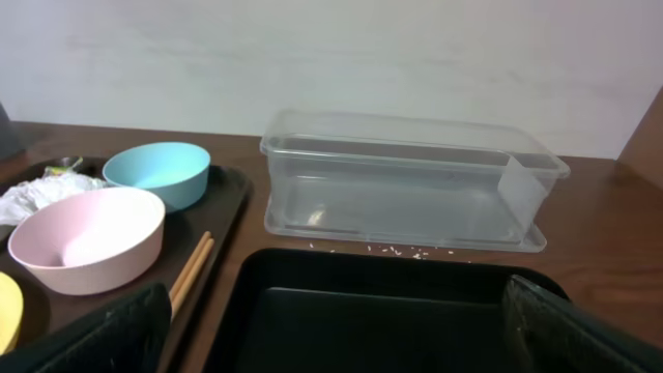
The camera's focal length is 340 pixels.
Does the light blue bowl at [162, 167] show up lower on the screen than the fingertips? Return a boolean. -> False.
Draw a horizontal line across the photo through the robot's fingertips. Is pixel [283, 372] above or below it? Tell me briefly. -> Pixel [283, 372] appears below the robot's fingertips in the photo.
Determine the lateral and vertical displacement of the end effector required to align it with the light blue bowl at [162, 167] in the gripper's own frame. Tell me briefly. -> Move 22.6cm left and 9.4cm down.
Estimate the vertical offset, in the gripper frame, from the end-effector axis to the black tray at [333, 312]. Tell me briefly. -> Nudge it 15.1cm down.
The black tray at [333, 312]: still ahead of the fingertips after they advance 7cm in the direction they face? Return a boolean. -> True
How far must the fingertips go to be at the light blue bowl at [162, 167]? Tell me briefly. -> Close to 42.4cm.
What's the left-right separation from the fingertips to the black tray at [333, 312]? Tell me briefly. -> Roughly 0.3cm right.
